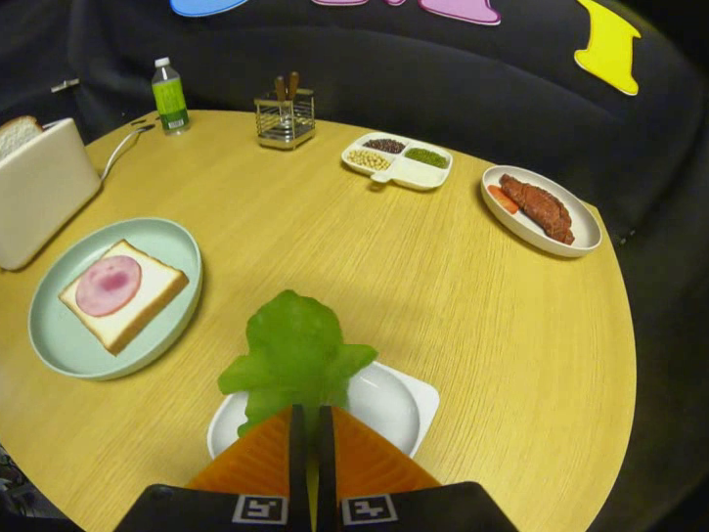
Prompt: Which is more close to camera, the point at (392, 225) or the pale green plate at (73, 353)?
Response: the pale green plate at (73, 353)

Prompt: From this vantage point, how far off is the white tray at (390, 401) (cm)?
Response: approximately 21.7 centimetres

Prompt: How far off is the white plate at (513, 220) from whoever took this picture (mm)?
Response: approximately 364 millimetres

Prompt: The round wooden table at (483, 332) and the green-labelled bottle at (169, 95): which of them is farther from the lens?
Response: the green-labelled bottle

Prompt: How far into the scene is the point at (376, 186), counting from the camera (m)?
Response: approximately 0.434 metres

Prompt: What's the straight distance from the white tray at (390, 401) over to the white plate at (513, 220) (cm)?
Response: approximately 28.9 centimetres

